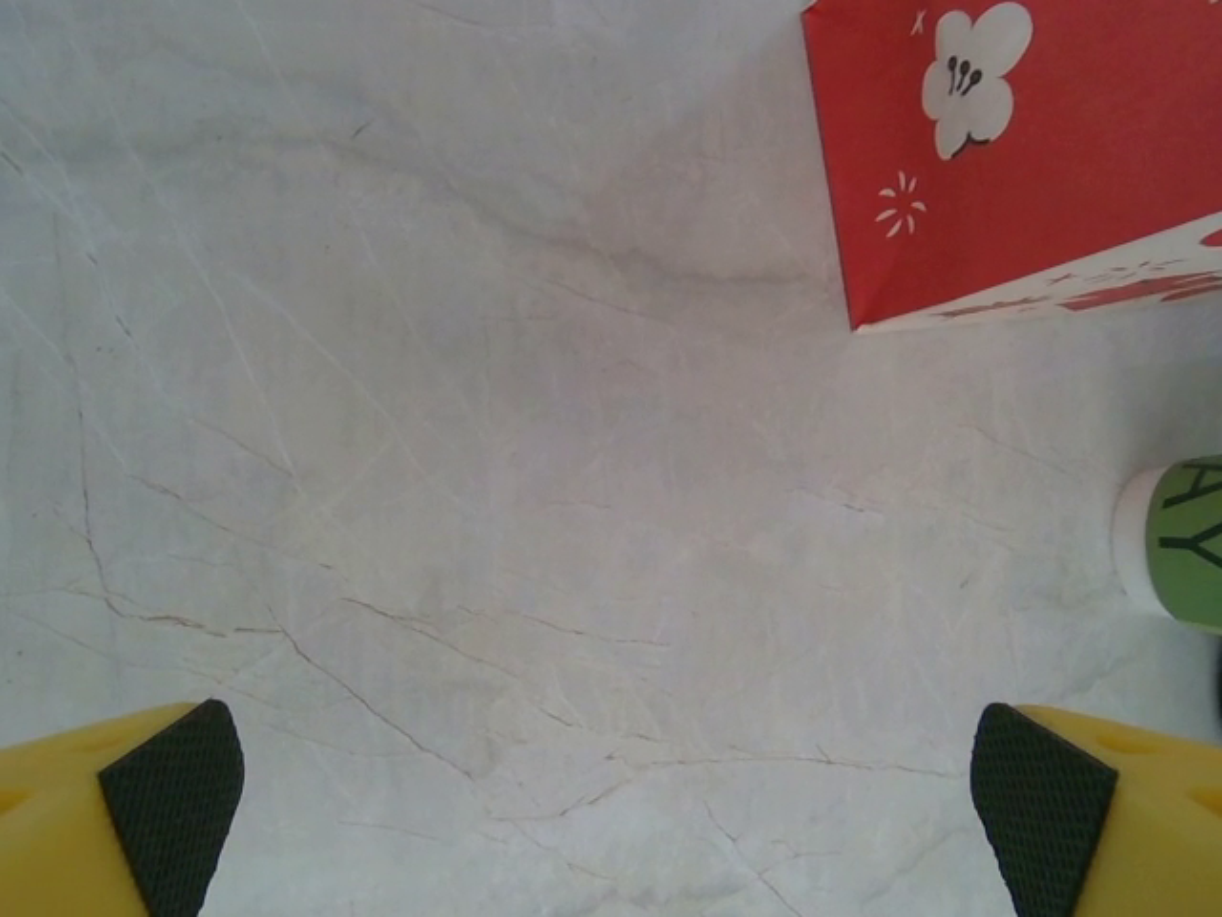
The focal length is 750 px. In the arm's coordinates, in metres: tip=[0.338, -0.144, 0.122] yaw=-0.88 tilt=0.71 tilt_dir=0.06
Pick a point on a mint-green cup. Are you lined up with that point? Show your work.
Mint-green cup: at (1169, 511)
Spot straight below the gripper: (416, 642)
Offset right in the image ≈ 0.280 m
Offset up in the image ≈ 0.032 m
Image right, in the arm's axes = (cos(yaw), sin(yaw)) = (cos(-0.88), sin(-0.88)) = (0.637, -0.771)
Image up, in the arm's axes = (-sin(yaw), cos(yaw)) = (0.771, 0.637)
Move = offset right × image right + offset up × image up = 0.280 × (0.637, -0.771) + 0.032 × (0.771, 0.637) = (0.203, -0.195) m
New position = tip + move = (0.338, -0.144) + (0.203, -0.195) = (0.541, -0.339) m
Distance to move = √(0.203² + (-0.195)²) = 0.281 m
Lined up (within 0.02 m)? 0.281 ≥ 0.02, so no
